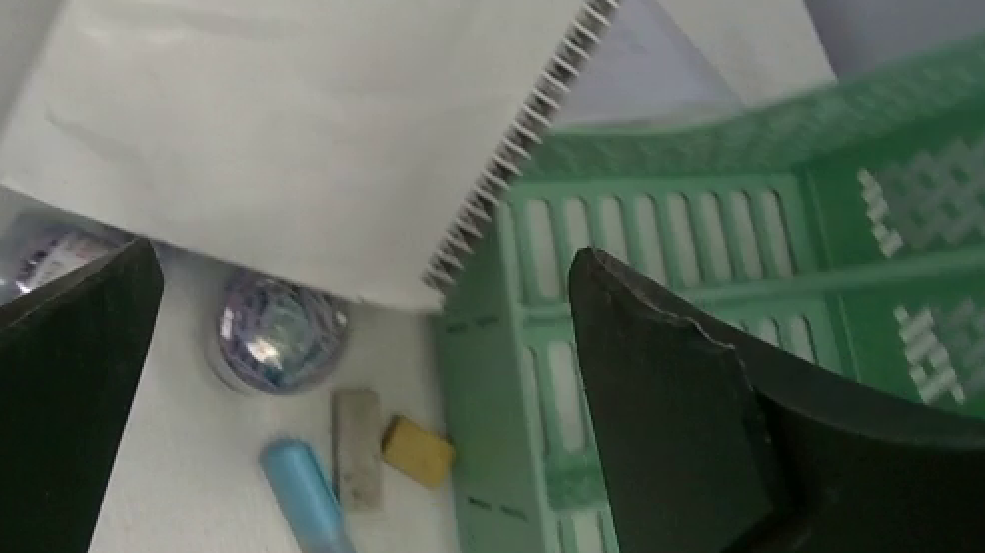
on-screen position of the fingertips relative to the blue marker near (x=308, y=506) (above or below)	above
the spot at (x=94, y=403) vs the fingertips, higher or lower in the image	lower
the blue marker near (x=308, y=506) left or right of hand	left
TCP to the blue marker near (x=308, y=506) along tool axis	2.4 centimeters
